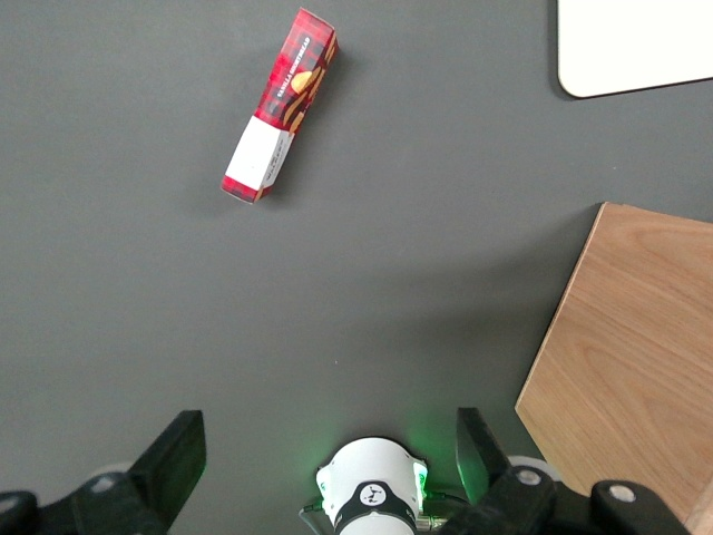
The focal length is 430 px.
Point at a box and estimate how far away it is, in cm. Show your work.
Position in the image: (305, 56)
Endpoints: (239, 198), (322, 21)
Span in pixels = √((322 - 239)² + (198 - 21)²) = 195 px
Real span ≈ 20.8 cm
Distance from the camera = focal length · real span / span in pixels = 430 · 20.8 / 195 = 45.9 cm
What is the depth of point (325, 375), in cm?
67.4
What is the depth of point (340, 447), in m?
0.71
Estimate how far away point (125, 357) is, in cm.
65.6
